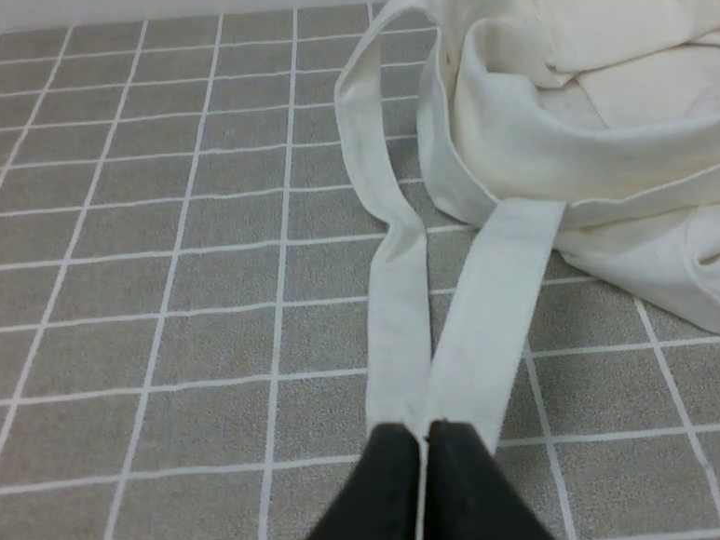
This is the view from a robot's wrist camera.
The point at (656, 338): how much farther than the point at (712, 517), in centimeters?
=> 5.7 centimetres
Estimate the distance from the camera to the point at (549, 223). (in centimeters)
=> 27.7 centimetres
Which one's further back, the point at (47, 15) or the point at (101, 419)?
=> the point at (47, 15)
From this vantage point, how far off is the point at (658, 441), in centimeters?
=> 27.5 centimetres
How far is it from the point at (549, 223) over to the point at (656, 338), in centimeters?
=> 7.1 centimetres
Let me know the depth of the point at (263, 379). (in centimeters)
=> 31.1 centimetres
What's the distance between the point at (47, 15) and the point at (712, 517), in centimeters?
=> 48.4 centimetres
